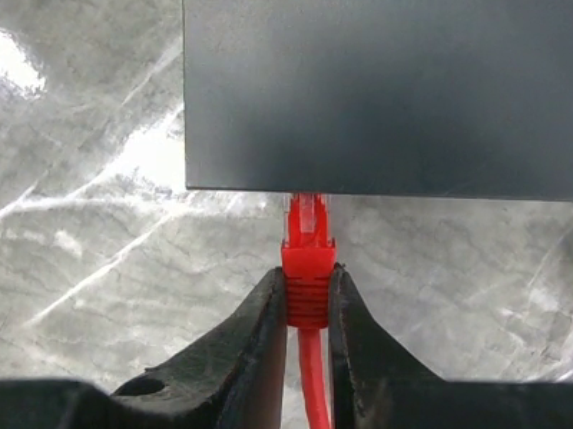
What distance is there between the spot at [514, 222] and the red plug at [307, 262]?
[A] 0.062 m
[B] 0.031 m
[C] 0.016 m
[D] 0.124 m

A

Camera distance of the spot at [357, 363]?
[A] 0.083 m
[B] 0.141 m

A

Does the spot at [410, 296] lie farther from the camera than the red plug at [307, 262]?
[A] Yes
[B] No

A

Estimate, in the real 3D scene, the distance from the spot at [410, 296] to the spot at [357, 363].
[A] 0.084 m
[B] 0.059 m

A

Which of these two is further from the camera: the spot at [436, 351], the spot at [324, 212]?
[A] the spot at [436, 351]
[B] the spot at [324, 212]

A

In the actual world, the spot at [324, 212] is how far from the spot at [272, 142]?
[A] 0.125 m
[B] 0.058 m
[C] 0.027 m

C

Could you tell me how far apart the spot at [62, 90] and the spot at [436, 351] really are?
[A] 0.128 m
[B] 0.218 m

A

